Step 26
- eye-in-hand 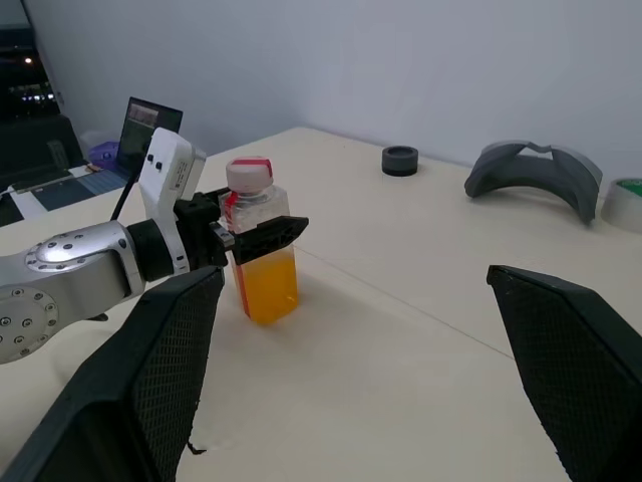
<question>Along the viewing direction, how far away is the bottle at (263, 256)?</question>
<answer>35.3 cm</answer>
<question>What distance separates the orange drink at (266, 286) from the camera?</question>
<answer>37.5 cm</answer>
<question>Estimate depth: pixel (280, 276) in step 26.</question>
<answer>37.9 cm</answer>
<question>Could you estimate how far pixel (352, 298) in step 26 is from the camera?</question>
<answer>43.1 cm</answer>
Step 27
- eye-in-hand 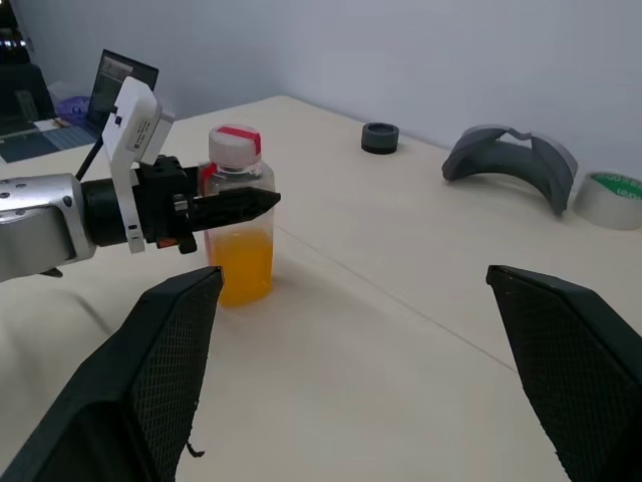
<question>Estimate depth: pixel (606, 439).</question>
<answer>6.3 cm</answer>
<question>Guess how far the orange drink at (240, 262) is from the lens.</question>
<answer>36.1 cm</answer>
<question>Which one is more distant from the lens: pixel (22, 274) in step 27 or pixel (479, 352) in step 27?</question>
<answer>pixel (479, 352) in step 27</answer>
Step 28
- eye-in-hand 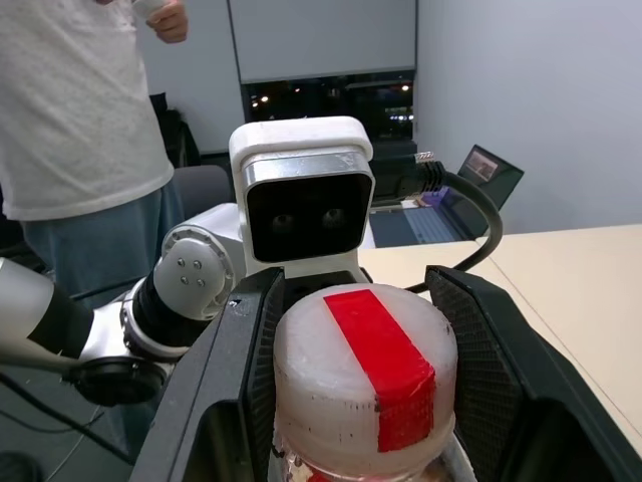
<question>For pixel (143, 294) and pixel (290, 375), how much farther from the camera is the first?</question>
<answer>19.3 cm</answer>
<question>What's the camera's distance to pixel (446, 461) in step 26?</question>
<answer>27.9 cm</answer>
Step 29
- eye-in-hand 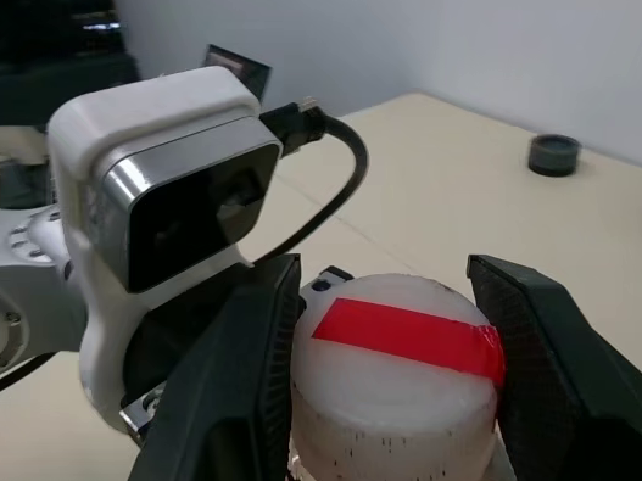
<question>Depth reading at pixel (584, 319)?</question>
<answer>7.1 cm</answer>
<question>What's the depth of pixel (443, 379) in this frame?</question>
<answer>7.9 cm</answer>
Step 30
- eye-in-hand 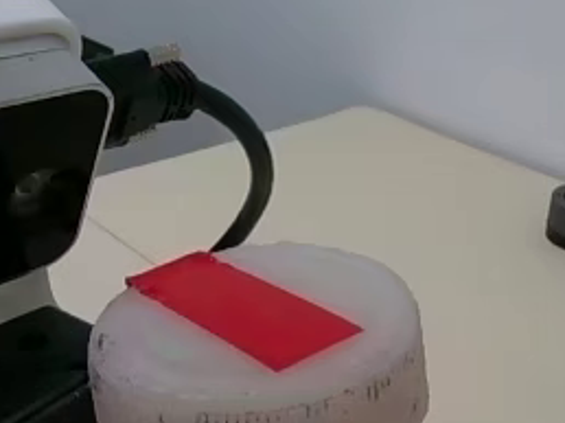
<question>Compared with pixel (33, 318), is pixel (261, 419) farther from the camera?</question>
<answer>no</answer>
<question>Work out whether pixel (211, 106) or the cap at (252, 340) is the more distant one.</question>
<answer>pixel (211, 106)</answer>
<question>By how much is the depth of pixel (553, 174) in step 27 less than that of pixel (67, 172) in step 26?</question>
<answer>65.8 cm</answer>
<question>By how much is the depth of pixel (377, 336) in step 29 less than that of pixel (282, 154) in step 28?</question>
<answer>3.6 cm</answer>
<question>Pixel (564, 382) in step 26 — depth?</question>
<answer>7.2 cm</answer>
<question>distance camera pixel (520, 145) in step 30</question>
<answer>83.2 cm</answer>
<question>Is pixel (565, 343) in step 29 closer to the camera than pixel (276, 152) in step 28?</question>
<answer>yes</answer>
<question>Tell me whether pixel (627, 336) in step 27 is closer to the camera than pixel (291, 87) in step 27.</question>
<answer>yes</answer>
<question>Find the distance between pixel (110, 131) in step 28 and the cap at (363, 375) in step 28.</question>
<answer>90.8 cm</answer>
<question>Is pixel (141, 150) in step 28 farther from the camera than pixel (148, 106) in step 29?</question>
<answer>yes</answer>
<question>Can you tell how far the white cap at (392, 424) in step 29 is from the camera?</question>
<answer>7.4 cm</answer>
